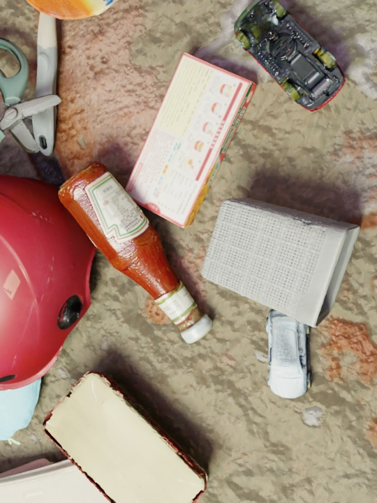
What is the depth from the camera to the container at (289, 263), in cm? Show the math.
Edges: (212, 232), (343, 278)
True size across the line of sight: about 12.7 cm
Size in the image = sqrt((343 - 212)^2 + (278 - 232)^2) = 139 px
Focal length: about 640 px
Depth = focal length * true size / size in the image = 640 * 12.7 / 139 = 58.5 cm
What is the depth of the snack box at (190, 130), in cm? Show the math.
Edges: (221, 68), (157, 215)
True size across the line of sight: about 16.1 cm
Size in the image = sqrt((221 - 157)^2 + (215 - 68)^2) = 160 px
Depth = focal length * true size / size in the image = 640 * 16.1 / 160 = 64.4 cm
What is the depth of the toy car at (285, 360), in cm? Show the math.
Edges: (286, 315), (289, 399)
True size across the line of sight: about 8.2 cm
Size in the image = sqrt((289 - 286)^2 + (399 - 315)^2) = 84 px
Depth = focal length * true size / size in the image = 640 * 8.2 / 84 = 62.5 cm
